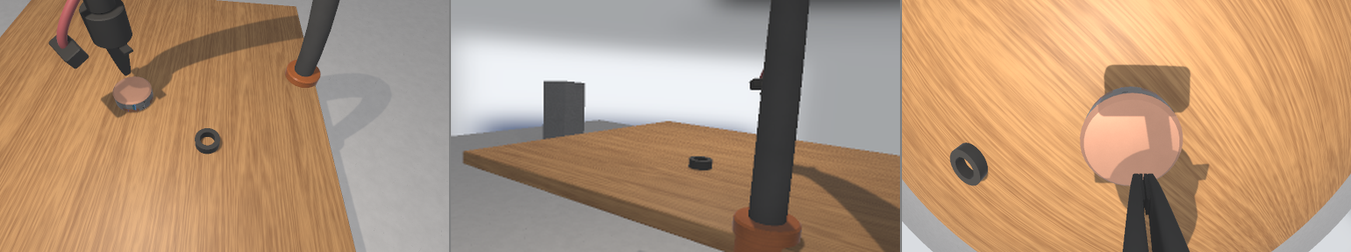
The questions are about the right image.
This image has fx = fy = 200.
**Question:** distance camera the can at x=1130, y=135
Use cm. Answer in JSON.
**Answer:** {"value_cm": 15.4}

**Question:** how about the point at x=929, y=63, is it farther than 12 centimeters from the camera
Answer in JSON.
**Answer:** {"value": true}

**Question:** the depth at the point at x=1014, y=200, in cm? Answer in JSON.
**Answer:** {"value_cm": 22.6}

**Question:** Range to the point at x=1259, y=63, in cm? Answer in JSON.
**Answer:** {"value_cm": 16.6}

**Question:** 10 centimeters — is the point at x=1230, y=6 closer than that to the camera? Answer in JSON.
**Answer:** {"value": false}

